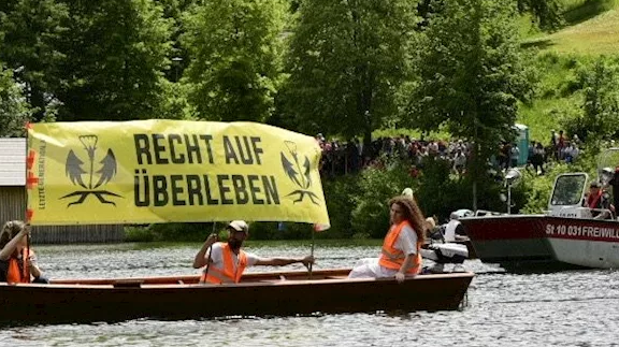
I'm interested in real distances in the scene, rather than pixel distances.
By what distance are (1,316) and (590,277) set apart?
1781cm

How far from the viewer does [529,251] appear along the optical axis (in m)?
56.1

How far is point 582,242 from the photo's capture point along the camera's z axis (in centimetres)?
5547

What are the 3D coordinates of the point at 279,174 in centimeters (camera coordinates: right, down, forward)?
(-54, 2, 4246)

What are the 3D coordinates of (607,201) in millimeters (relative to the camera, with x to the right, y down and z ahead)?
(7602, 712, 58955)

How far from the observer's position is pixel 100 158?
135ft

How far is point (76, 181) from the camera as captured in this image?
41.1 metres

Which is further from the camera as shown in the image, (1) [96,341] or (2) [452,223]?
(2) [452,223]

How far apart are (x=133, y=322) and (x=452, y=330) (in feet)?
19.0

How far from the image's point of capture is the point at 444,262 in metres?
49.4

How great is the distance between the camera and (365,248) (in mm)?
75576

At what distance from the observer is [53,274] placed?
62736 millimetres

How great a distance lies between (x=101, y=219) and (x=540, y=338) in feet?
29.0

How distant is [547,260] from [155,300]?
18771mm

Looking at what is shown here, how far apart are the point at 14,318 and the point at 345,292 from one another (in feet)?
18.5

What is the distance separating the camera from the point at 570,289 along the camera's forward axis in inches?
1897

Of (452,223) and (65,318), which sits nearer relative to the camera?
(65,318)

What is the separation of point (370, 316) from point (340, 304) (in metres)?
0.57

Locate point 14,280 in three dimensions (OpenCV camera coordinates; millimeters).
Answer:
(-4963, 1813, 39521)

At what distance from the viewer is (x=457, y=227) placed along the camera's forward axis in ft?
193
